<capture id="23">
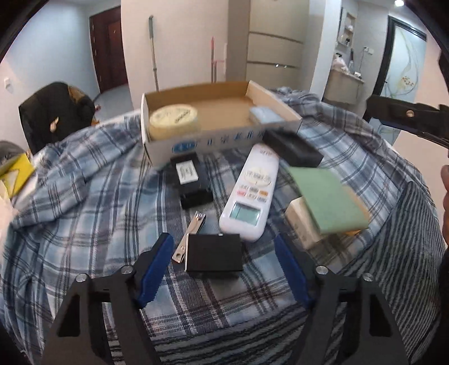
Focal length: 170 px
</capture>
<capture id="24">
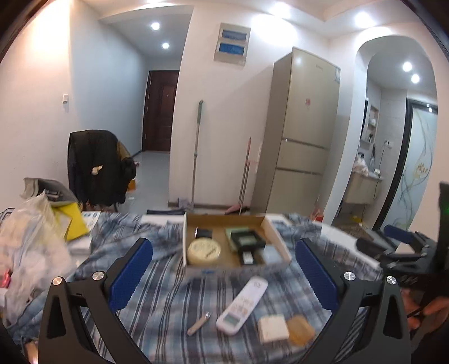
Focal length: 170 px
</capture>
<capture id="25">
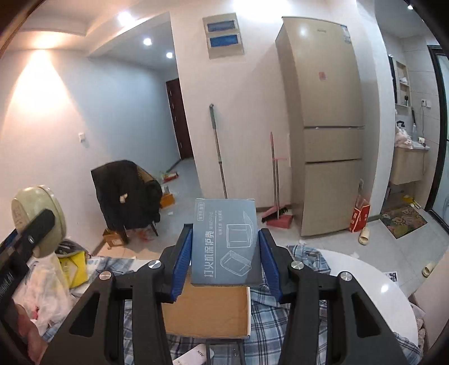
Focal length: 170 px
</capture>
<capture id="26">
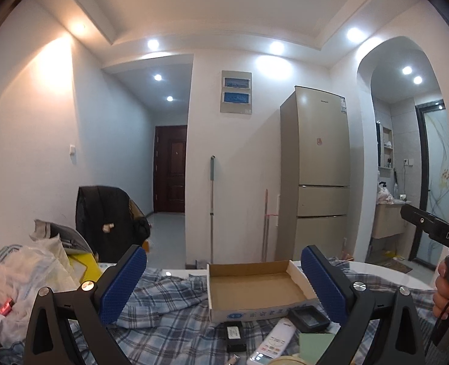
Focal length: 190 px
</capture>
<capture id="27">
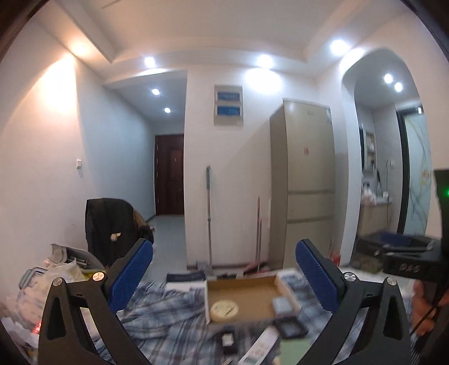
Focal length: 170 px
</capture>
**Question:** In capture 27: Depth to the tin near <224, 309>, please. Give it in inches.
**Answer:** Depth: 13.7 inches.

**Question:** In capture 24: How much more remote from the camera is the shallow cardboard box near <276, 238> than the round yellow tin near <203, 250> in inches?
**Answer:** About 3.6 inches further away.

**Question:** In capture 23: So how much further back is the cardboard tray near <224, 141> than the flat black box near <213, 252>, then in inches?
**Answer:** The gap is 4.1 inches.

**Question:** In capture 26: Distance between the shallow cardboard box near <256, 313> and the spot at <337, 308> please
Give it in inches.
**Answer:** Straight line: 11.7 inches.

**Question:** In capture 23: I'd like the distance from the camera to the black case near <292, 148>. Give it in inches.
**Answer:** It's about 7.8 inches away.

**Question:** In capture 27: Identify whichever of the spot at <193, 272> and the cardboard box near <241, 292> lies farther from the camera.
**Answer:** That would be the spot at <193, 272>.

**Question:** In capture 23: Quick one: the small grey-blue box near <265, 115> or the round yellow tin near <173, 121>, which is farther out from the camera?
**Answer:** The small grey-blue box is the farther one.

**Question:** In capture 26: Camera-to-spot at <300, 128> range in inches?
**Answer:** I'd estimate 51.9 inches.

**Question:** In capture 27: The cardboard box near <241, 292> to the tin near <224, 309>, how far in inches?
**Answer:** Around 5.4 inches, point to point.

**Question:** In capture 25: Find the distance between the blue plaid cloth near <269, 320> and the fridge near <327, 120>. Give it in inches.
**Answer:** About 45.3 inches, straight-line.

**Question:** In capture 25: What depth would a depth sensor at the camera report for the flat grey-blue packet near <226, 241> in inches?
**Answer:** Close to 4.4 inches.

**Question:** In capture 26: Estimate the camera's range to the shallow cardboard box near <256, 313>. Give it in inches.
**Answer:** The shallow cardboard box near <256, 313> sits about 11.2 inches away.

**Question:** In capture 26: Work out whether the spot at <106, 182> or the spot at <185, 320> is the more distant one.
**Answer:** The spot at <106, 182> sits farther back.

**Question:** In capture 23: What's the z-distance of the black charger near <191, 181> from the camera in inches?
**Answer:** Approximately 6.9 inches.

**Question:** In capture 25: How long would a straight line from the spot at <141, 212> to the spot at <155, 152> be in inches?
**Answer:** The distance is about 84.4 inches.

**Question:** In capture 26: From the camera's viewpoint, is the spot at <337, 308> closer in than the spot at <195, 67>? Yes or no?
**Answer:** Yes.

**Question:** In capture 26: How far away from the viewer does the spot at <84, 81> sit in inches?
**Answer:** The camera is 56.3 inches from the spot at <84, 81>.

